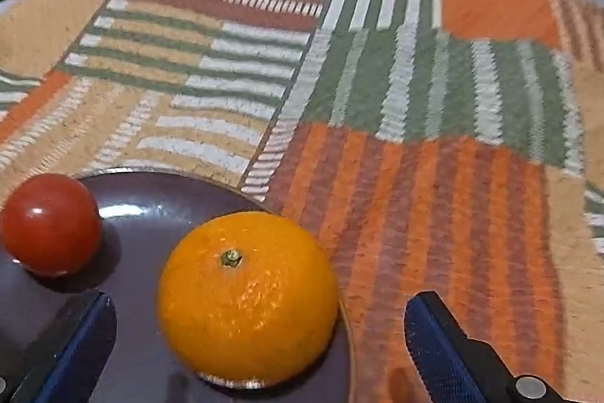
- Do you know how wide the orange near (248, 299) is?
A) 163 millimeters B) 64 millimeters C) 260 millimeters D) 102 millimeters
- B) 64 millimeters
- Between the tomato near (50, 223) and the orange near (248, 299), what's closest to the camera?
A) the tomato B) the orange
- B) the orange
